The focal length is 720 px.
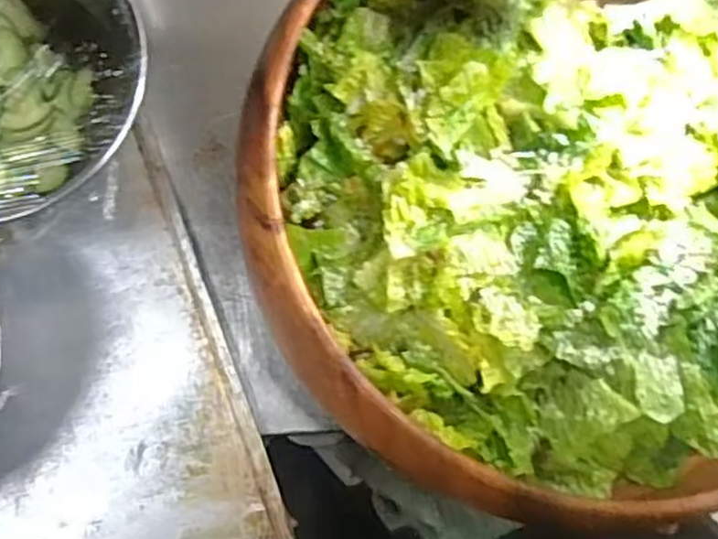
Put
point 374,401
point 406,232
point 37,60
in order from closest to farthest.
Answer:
1. point 374,401
2. point 406,232
3. point 37,60

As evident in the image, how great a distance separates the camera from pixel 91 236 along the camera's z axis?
49.8 centimetres

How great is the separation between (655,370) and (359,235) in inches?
7.29

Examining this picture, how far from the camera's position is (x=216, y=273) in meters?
0.508

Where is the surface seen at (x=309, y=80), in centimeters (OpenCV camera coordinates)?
(-3.2, -12.0, 45.7)

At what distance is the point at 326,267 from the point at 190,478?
17.4 cm

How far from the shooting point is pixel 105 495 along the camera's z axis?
1.560ft

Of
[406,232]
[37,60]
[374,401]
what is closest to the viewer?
[374,401]

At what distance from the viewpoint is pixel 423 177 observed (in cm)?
42.7

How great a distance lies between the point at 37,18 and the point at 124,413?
0.926 ft

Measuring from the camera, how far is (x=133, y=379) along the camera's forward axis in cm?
48.6

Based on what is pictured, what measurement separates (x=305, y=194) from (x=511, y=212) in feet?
0.402

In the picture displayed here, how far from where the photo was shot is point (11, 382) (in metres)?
0.473

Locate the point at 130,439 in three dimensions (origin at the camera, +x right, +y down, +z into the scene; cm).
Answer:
(-15.7, 11.7, 48.0)

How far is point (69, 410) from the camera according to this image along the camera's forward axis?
0.481m

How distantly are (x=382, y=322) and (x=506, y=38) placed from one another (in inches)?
7.39

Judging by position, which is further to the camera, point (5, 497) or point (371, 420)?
point (5, 497)

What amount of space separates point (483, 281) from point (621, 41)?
0.178 metres

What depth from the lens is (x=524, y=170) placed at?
454mm

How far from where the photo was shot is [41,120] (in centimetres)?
46.2

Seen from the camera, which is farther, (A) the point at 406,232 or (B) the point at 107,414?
(B) the point at 107,414

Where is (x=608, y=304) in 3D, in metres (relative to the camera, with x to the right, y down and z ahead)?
(0.137, 0.019, 0.430)

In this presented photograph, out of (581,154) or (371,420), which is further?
(581,154)
